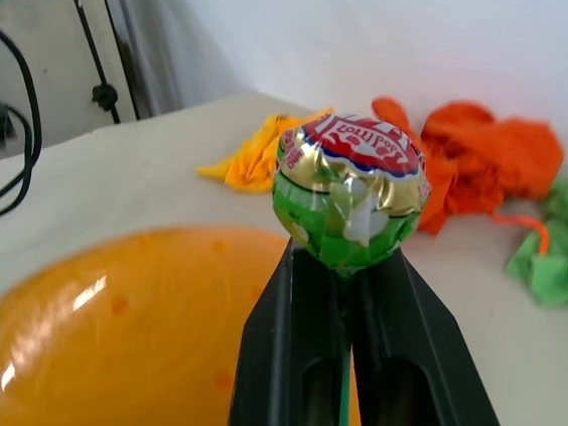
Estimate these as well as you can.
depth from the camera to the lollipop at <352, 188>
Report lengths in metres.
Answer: Roughly 0.062 metres.
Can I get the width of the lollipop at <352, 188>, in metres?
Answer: Maybe 0.027 metres.
